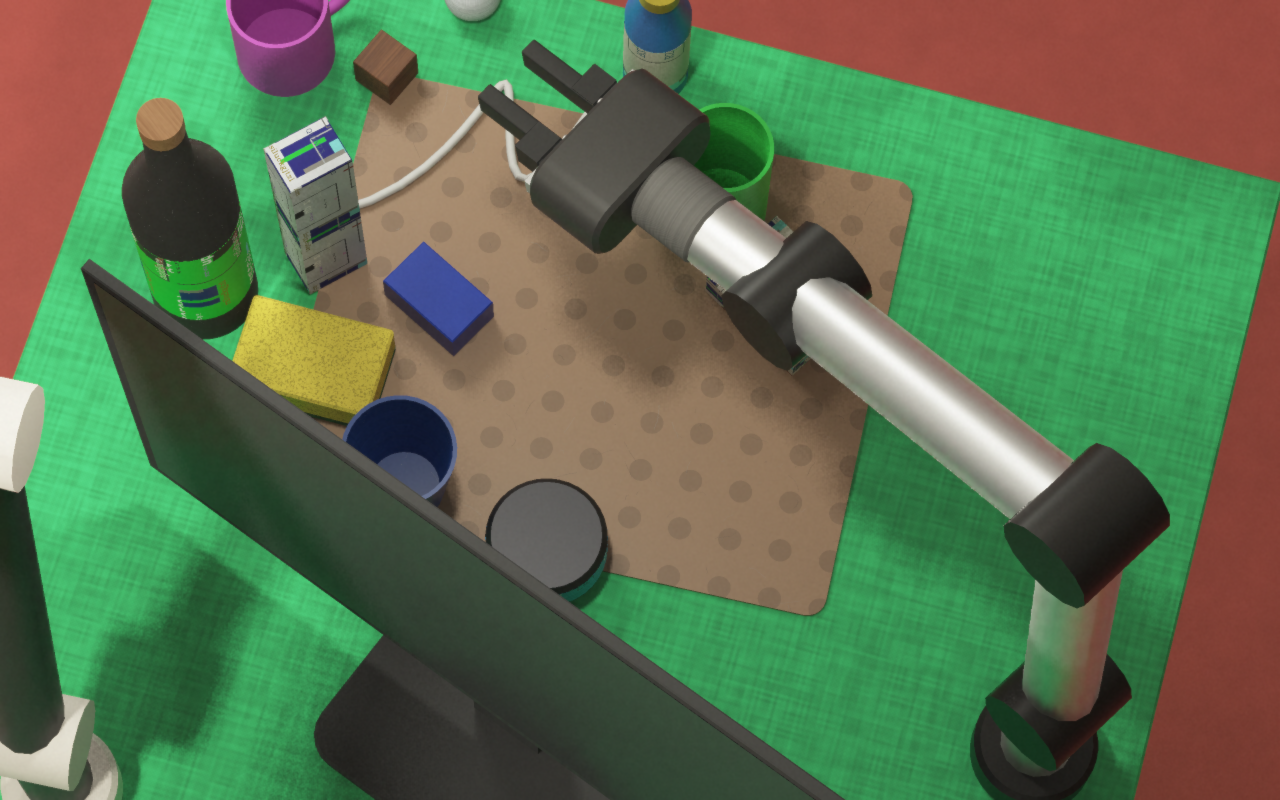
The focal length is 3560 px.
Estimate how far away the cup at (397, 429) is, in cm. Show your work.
True span ~ 7.7 cm
Opposite edges: (365, 406), (452, 468)
Apparent span = sqrt((452 - 365)**2 + (468 - 406)**2) = 107 px
Distance from the camera = focal length * true span / apparent span = 3560 * 7.7 / 107 = 256.2 cm
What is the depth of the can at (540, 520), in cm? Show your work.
True span ~ 8.5 cm
Opposite edges: (504, 495), (603, 565)
Apparent span = sqrt((603 - 504)**2 + (565 - 495)**2) = 121 px
Distance from the camera = focal length * true span / apparent span = 3560 * 8.5 / 121 = 250.1 cm
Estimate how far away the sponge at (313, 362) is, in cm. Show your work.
True span ~ 10.8 cm
Opposite edges: (238, 342), (385, 382)
Apparent span = sqrt((385 - 238)**2 + (382 - 342)**2) = 152 px
Distance from the camera = focal length * true span / apparent span = 3560 * 10.8 / 152 = 252.9 cm
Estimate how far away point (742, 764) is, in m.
2.040
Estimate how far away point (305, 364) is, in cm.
250.4
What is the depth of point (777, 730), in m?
2.459
